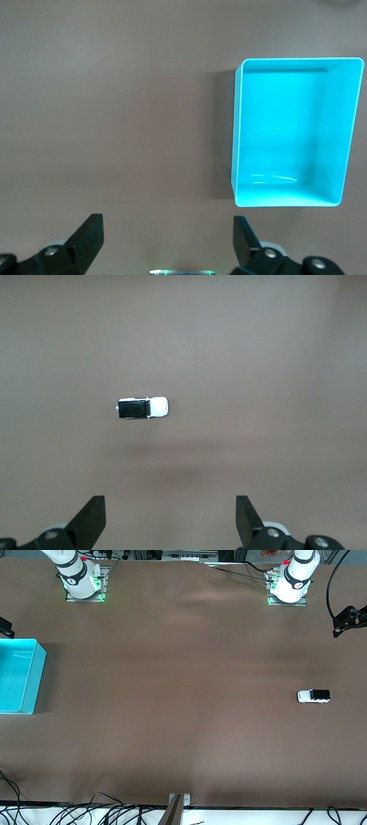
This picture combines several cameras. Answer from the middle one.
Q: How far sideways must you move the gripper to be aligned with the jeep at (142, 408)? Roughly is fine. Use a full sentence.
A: Centering the tool tip on the jeep at (142, 408) calls for a sideways translation of 10 cm to the left.
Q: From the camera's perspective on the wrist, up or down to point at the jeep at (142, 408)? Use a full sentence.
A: In the gripper's camera frame, the direction toward the jeep at (142, 408) is up.
